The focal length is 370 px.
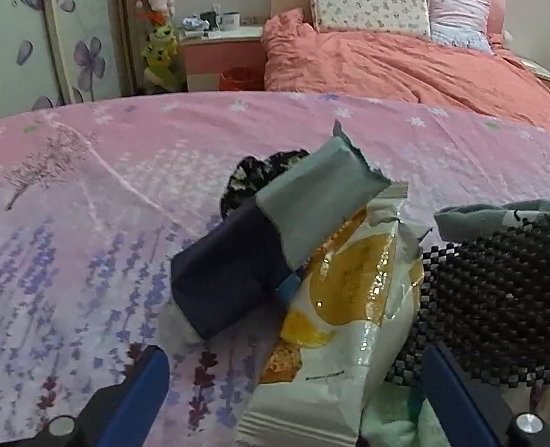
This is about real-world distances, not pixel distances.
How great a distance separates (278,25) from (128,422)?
1.886 m

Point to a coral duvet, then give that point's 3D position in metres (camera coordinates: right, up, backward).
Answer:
(419, 63), at (0.617, 0.715, -1.426)

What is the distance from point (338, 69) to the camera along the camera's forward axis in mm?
1257

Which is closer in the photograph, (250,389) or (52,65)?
(250,389)

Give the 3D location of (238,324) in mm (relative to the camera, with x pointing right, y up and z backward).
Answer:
(-19, -51, -182)

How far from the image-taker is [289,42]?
147.0 centimetres

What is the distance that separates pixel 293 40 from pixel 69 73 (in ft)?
3.239

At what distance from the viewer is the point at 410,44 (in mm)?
1632

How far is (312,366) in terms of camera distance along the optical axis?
125mm

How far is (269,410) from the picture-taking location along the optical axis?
117 mm

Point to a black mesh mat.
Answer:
[508,297]

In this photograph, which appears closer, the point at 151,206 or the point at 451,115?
the point at 151,206

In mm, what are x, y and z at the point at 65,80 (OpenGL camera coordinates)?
(-896, 624, -1311)

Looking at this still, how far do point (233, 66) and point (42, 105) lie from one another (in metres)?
0.974

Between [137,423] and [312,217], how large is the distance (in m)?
0.109

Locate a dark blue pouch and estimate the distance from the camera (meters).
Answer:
(227, 285), 0.165 meters

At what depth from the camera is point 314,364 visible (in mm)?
125

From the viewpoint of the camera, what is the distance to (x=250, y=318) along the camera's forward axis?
18.5 cm

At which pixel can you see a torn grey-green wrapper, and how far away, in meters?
(316,188), 0.161 meters

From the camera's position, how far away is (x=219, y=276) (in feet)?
0.540

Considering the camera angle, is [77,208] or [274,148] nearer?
[77,208]
